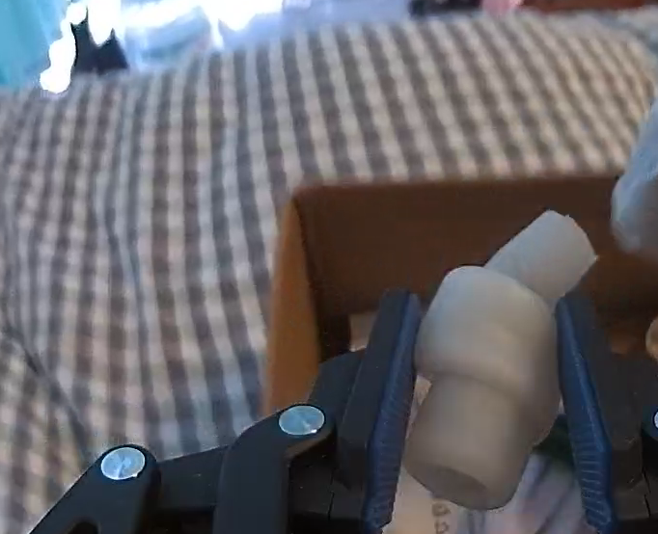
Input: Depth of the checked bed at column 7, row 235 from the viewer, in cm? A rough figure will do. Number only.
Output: 34
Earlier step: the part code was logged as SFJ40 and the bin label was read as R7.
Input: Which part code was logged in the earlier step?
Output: SFJ40
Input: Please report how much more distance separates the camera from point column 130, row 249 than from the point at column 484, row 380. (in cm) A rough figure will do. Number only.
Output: 22
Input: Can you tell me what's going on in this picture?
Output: A black and blue gripper is holding a pale plastic-looking piece over an open cardboard box that sits on a checked cloth.
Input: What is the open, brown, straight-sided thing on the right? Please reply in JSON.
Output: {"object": "cardboard box"}
